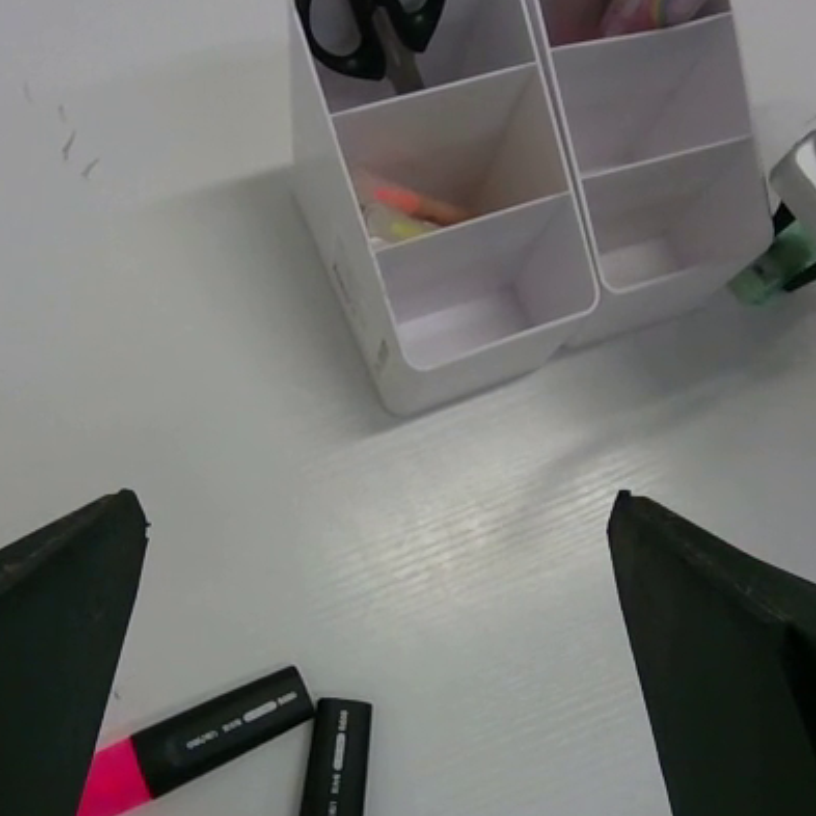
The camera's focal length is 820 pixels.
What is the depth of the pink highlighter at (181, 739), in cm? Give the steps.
Actual span ~ 2.7 cm
Edge pixels: (171, 717), (199, 777)
Span in pixels = sqrt((199 - 171)**2 + (777 - 717)**2) = 66 px
Depth = focal length * actual span / span in pixels = 820 * 2.7 / 66 = 33.5 cm
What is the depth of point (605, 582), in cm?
39.2
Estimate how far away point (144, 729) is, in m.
0.334
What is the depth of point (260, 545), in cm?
37.4
